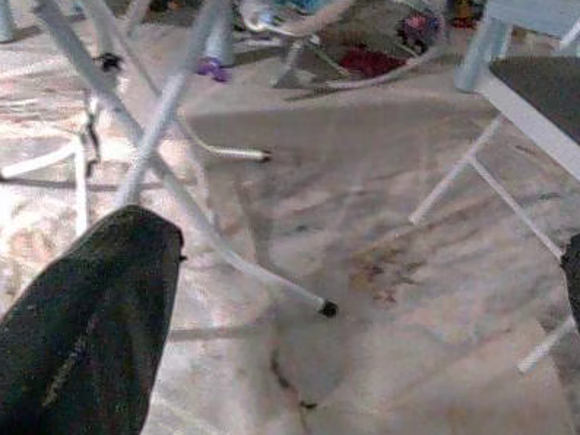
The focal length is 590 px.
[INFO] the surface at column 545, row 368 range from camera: 101.4 centimetres.
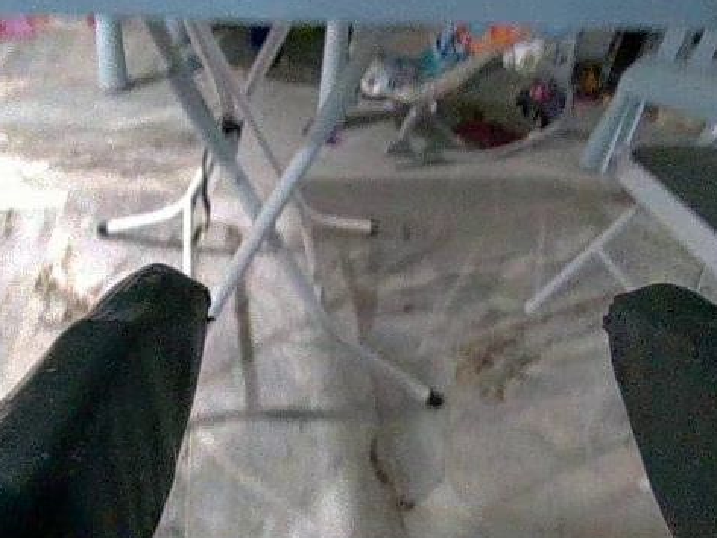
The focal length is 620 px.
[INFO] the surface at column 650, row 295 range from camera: 9.4 centimetres.
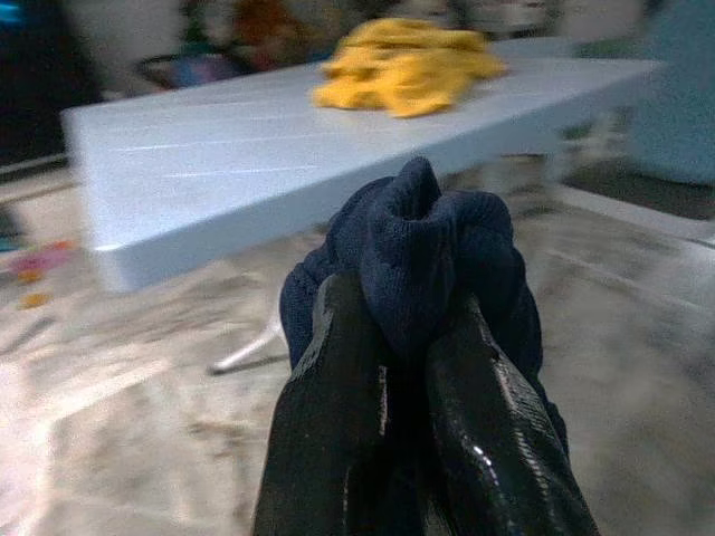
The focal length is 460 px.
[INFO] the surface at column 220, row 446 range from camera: 102.4 centimetres.
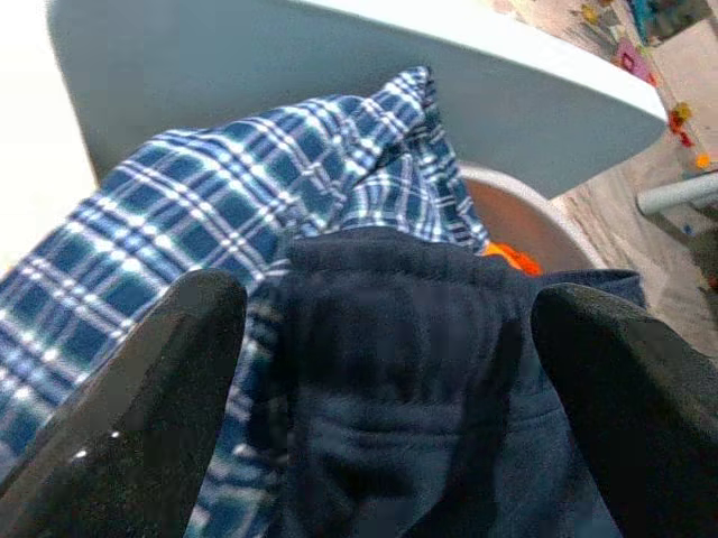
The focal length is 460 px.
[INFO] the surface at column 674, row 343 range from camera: 7.1 centimetres.
